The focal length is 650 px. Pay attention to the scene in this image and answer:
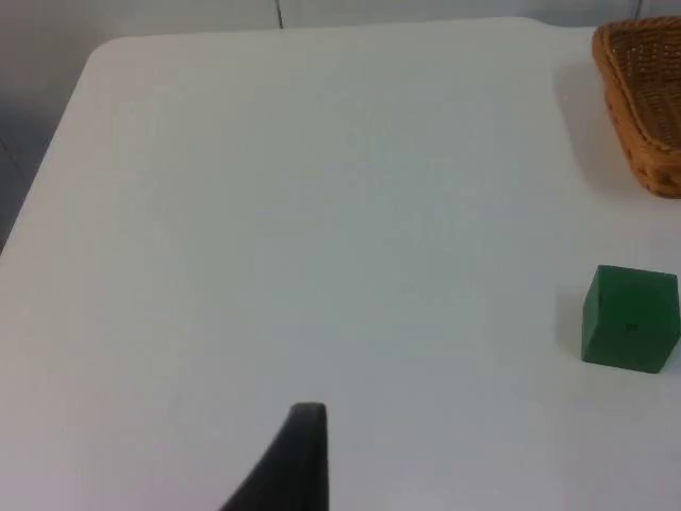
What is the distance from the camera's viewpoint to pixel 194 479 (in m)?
0.410

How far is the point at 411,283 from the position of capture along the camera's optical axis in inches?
19.67

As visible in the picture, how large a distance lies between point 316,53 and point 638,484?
52.1cm

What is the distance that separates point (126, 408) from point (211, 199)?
0.203m

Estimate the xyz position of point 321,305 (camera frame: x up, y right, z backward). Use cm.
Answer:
(-2.8, -1.7, -49.1)

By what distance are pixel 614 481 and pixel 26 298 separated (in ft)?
1.435

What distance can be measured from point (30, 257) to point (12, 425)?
15.5cm

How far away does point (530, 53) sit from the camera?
684mm

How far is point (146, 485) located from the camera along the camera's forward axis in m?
0.409

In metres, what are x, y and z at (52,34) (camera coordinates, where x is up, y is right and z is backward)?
(0.266, -0.333, -0.752)

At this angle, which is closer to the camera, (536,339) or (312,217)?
(536,339)

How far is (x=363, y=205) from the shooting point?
0.556 meters

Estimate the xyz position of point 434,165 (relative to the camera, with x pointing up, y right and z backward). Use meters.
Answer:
(0.091, 0.080, -0.584)

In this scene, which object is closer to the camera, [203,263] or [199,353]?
[199,353]

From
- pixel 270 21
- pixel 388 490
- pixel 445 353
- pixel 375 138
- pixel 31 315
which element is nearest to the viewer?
pixel 388 490

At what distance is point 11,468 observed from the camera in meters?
0.420

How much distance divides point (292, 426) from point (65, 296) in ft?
1.498

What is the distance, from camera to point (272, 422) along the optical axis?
0.432 meters

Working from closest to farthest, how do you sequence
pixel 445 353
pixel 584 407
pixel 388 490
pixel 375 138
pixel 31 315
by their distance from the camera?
pixel 388 490, pixel 584 407, pixel 445 353, pixel 31 315, pixel 375 138

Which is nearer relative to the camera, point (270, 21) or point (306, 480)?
point (306, 480)

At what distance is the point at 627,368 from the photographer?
1.447 ft

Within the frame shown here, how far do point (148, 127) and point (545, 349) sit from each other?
16.82 inches

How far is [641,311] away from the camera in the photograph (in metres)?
0.414
